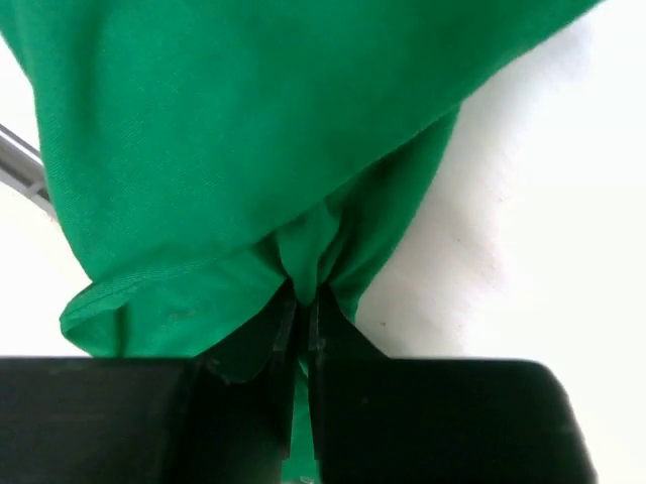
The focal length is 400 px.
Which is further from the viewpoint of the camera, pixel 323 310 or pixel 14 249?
pixel 14 249

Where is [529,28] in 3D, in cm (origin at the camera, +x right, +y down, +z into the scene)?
(4.0, -4.2, 7.5)

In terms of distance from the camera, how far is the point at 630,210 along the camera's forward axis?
0.10 metres

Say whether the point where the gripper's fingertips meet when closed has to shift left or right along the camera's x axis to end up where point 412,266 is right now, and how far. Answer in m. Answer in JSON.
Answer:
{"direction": "right", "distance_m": 0.037}

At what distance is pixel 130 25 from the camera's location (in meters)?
0.09

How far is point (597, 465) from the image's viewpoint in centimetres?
17.7

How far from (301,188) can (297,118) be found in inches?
0.67

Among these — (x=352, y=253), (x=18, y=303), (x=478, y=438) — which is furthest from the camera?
(x=18, y=303)

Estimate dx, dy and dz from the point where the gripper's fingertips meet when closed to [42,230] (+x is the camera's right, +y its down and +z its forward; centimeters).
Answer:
(-12.6, -2.5, 3.5)

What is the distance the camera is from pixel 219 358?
77 mm

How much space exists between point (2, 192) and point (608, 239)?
0.760ft

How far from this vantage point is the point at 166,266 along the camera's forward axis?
12.1 cm

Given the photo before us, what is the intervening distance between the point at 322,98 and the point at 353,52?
0.01 meters

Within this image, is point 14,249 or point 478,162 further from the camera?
point 14,249

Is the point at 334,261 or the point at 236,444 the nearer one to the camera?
the point at 236,444

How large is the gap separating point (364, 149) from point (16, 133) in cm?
13.9

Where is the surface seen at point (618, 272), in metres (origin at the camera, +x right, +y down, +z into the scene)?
(0.086, 0.007, 0.115)

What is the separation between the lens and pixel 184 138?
0.325 ft

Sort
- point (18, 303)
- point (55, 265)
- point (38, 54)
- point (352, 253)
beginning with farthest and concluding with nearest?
point (18, 303) > point (55, 265) > point (352, 253) > point (38, 54)

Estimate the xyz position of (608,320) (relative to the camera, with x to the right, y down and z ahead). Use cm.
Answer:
(9.2, 2.3, 12.6)

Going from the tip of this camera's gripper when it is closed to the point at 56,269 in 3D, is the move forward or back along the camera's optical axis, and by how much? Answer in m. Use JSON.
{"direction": "forward", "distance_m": 0.053}

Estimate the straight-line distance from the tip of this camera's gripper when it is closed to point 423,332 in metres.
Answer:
0.05

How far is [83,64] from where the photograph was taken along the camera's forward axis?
0.09 metres

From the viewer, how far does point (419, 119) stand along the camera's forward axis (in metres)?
0.09

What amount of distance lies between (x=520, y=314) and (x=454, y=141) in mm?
68

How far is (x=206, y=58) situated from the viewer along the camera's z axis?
0.289ft
